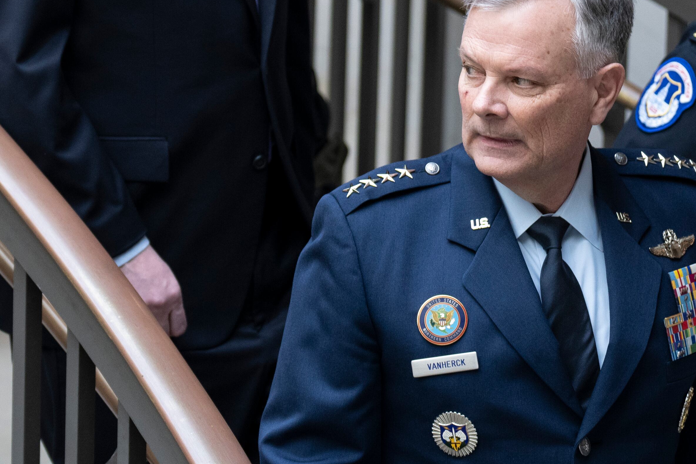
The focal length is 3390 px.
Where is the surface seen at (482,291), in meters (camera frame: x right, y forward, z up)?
(0.14, 3.41, -0.06)

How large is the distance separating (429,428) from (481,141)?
11.6 inches

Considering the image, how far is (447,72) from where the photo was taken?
9374 millimetres

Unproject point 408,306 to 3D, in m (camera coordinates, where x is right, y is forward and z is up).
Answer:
(0.06, 3.40, -0.07)

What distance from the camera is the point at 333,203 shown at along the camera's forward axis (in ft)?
11.5

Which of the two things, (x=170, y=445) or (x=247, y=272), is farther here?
(x=247, y=272)

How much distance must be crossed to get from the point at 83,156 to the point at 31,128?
0.29 ft

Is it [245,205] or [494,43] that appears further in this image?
[245,205]

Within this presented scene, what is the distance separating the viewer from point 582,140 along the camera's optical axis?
3509 mm

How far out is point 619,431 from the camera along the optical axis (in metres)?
3.46

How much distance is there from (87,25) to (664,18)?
11.8 ft

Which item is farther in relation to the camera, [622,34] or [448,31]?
[448,31]

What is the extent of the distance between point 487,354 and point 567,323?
0.11m

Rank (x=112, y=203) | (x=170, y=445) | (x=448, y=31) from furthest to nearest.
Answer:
(x=448, y=31)
(x=112, y=203)
(x=170, y=445)

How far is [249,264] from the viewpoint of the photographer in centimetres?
469

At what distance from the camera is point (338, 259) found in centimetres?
344

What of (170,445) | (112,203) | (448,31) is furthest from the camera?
(448,31)

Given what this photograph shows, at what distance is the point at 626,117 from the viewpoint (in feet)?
21.6

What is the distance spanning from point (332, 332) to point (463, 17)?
477 centimetres

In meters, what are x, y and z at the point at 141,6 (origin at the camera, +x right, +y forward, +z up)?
(-0.27, 4.41, 0.29)

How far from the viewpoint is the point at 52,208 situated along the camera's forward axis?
11.3 ft

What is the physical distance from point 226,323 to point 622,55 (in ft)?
3.76

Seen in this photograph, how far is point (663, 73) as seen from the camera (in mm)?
4522
